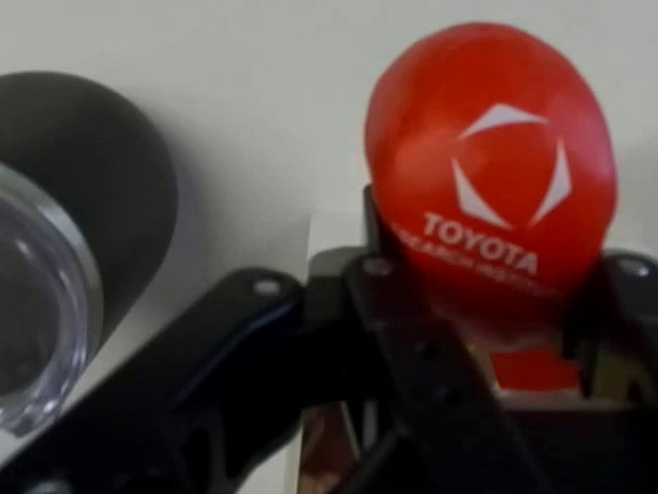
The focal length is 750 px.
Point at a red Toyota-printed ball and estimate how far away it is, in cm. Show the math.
Position in the image: (490, 134)
Edges: (416, 43), (573, 292)
Apparent size = sqrt((573 - 416)^2 + (292 - 43)^2) = 294 px
Physical size ≈ 5.4 cm
Distance = focal length * physical size / apparent size = 750 * 5.4 / 294 = 13.8 cm
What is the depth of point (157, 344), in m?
0.105
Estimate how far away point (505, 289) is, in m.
0.133
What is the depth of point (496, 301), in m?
0.134
